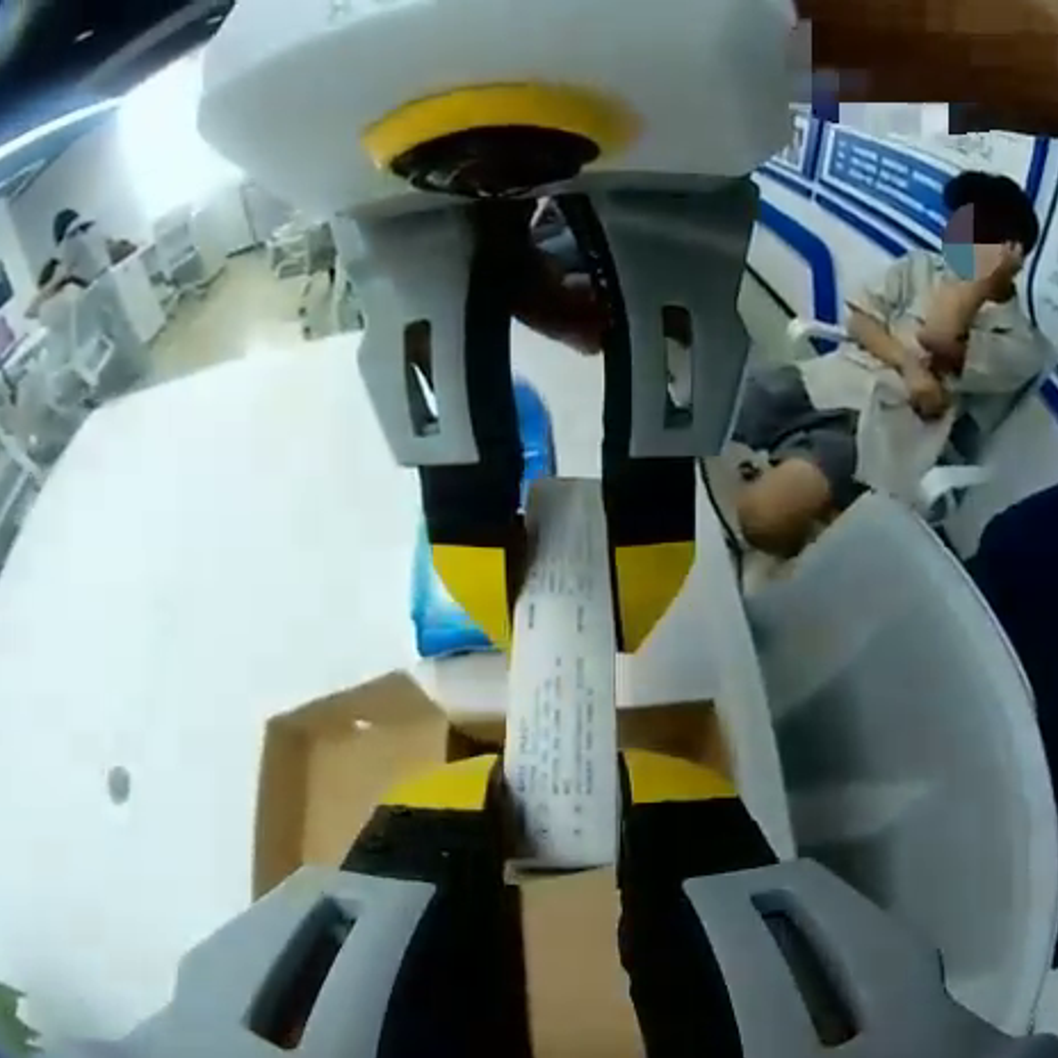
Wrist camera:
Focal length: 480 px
Suppose I mirror this picture across its vertical axis. Would the brown cardboard shoe box at pixel (338, 751) then appear on the right or left? Answer: Right.
For the brown cardboard shoe box at pixel (338, 751) to come late in a sideways sweep across the picture, which side should the sweep start on, left or right? Answer: Right.
